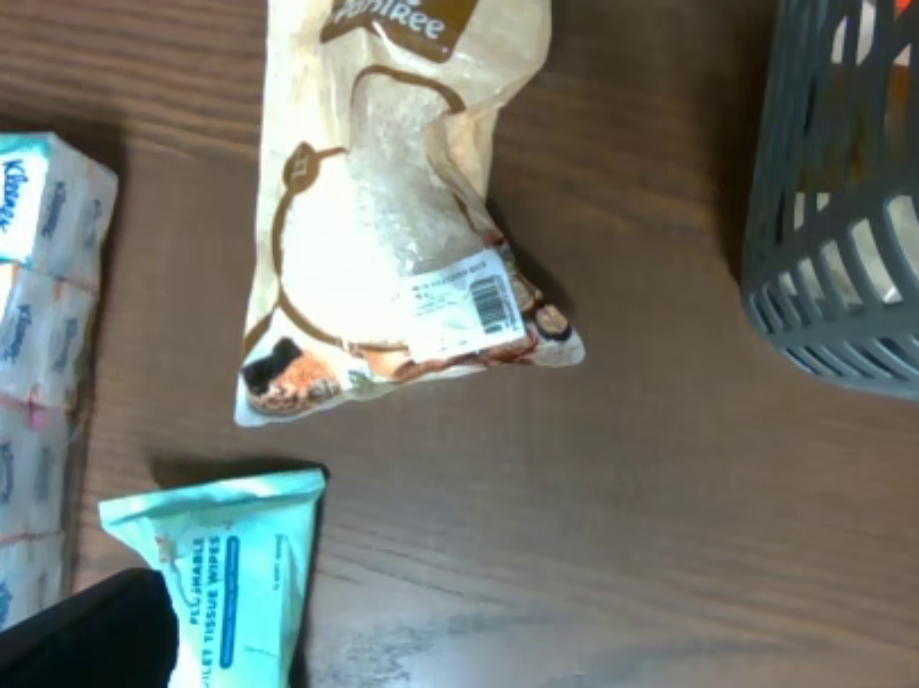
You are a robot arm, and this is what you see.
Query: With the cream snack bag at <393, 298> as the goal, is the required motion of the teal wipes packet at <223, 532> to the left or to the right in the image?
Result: right
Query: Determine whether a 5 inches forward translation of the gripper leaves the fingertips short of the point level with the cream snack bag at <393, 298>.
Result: yes
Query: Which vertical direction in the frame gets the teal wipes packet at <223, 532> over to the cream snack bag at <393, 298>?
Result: up
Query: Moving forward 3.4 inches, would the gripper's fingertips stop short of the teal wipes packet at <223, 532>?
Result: yes
